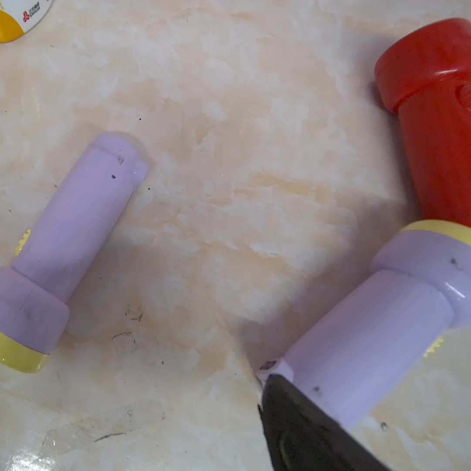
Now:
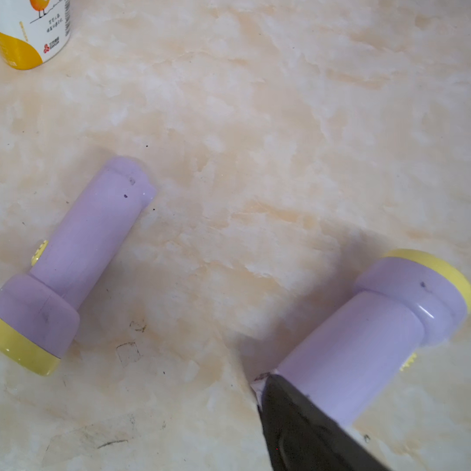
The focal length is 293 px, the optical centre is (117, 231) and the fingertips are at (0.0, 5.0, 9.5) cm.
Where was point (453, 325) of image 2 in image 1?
out of view
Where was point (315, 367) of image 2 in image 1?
[325, 356]
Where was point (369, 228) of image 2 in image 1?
[391, 197]
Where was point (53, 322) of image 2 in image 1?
[38, 318]
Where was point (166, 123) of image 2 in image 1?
[161, 92]
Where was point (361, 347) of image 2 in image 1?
[379, 333]
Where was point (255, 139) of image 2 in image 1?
[262, 103]
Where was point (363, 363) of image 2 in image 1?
[381, 351]
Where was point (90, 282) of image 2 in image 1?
[78, 272]
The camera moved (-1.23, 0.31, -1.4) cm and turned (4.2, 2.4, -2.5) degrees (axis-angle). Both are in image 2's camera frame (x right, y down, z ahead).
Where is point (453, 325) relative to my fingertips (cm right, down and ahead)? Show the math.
Same point in image 1: out of view, so can't triangulate
Depth by eye ≈ 15.3 cm
Right of the camera ≈ 17.6 cm
Down from the camera ≈ 4.7 cm
Offset = (right, down, depth) − fingertips = (17.6, 4.7, 15.3) − (0.0, 5.0, 9.5) = (17.6, -0.3, 5.8) cm
Between the fingers? no
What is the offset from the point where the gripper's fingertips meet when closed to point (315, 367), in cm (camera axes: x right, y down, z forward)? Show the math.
Same point in image 1: (325, 356)
Lens distortion: small
With the camera's turn undone = (325, 356) rotated by (-4.2, -2.4, 2.5) degrees = (308, 387)
Disparity in y = 387 − 367 = 20 px
Pixels from centre = 387 − 231 = 156 px
Depth = (focal length × move down − pixels from centre × move ahead) / disparity = (293 × 0.31 − 156 × (-1.4)) / 20 = (90.83 − (-218.4)) / 20 = 309.23 / 20 = 15.5 cm
Right of the camera ≈ 10.5 cm
Down from the camera ≈ 6.7 cm
Offset = (right, down, depth) − fingertips = (10.5, 6.7, 15.5) − (0.0, 5.0, 9.5) = (10.5, 1.7, 6.0) cm
Between the fingers? no
